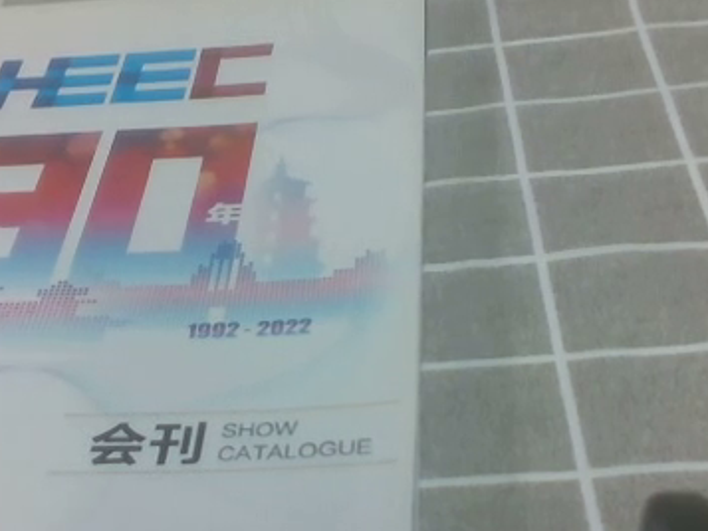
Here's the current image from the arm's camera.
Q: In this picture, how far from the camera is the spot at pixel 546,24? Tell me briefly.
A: The spot at pixel 546,24 is at a depth of 15.5 in.
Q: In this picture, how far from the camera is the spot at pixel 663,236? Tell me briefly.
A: The spot at pixel 663,236 is at a depth of 12.1 in.
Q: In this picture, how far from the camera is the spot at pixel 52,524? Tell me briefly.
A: The spot at pixel 52,524 is at a depth of 9.7 in.
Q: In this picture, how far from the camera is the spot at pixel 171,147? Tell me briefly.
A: The spot at pixel 171,147 is at a depth of 13.5 in.
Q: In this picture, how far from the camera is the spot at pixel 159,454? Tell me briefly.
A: The spot at pixel 159,454 is at a depth of 10.1 in.
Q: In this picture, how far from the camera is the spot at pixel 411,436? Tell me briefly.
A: The spot at pixel 411,436 is at a depth of 9.9 in.
